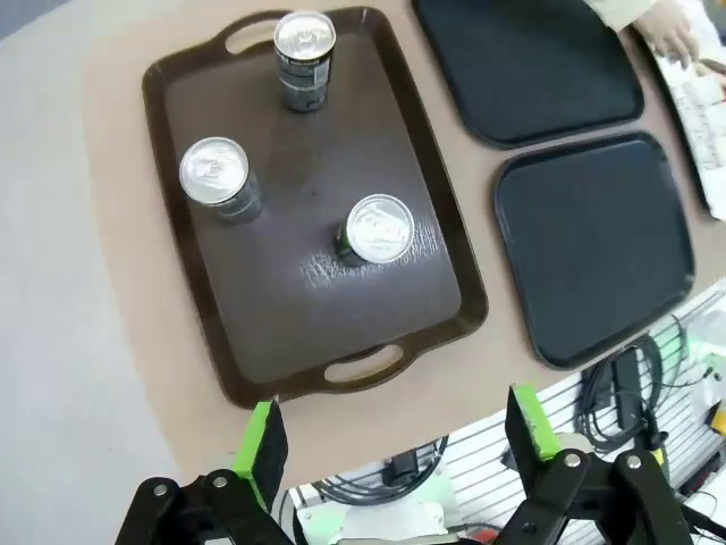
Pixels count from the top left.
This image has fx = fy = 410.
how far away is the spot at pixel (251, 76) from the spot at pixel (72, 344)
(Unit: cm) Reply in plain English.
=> Just about 56.1 centimetres.
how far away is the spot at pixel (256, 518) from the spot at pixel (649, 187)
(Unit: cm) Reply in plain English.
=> Just about 62.2 centimetres.
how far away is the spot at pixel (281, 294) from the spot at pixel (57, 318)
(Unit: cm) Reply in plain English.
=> Just about 47.8 centimetres.
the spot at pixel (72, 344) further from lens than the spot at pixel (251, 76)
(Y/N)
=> Y
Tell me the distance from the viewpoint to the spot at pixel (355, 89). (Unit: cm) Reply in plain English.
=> The camera is 42.2 centimetres from the spot at pixel (355, 89).
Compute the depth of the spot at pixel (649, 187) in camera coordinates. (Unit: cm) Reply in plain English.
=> Maybe 48.4 centimetres.
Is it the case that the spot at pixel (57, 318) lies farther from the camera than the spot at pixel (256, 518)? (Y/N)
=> Y
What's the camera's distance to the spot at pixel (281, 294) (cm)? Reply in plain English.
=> About 41.2 centimetres.
